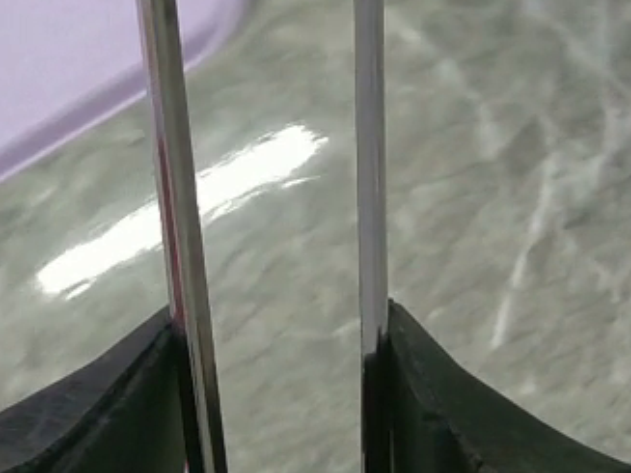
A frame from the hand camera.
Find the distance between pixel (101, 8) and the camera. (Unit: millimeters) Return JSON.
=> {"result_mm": 239}
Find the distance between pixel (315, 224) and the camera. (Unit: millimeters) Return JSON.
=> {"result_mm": 278}
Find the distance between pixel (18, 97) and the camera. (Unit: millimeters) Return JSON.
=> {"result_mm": 256}
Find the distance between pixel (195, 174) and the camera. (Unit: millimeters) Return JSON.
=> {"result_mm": 271}
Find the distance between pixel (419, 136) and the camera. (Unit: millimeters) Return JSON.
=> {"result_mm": 257}
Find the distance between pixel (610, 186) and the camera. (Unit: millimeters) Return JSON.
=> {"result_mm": 262}
